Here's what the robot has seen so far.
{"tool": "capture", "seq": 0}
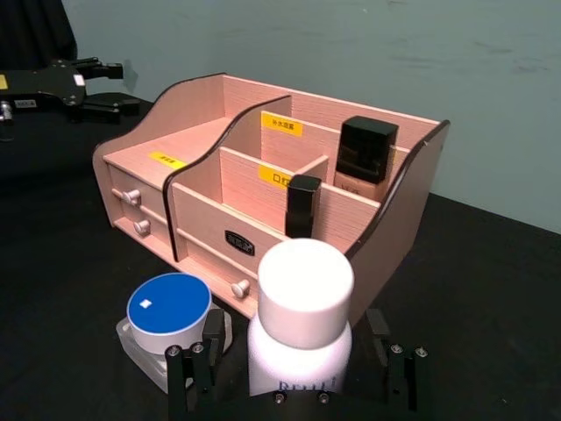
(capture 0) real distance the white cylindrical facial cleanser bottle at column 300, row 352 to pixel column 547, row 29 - 41.1 centimetres.
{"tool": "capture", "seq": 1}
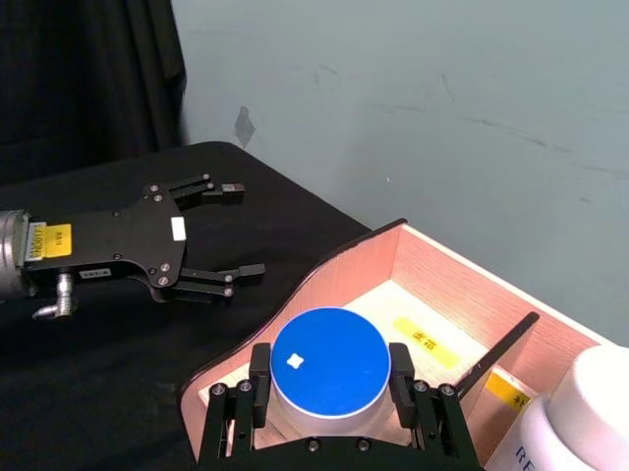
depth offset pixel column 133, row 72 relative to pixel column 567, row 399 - 63.6 centimetres.
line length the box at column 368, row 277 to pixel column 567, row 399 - 17.6 centimetres.
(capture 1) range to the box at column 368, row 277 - 29.6 centimetres.
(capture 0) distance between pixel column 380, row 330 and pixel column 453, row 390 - 13.9 centimetres.
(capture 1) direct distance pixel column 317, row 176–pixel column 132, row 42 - 48.1 centimetres.
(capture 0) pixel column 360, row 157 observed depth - 25.8 centimetres.
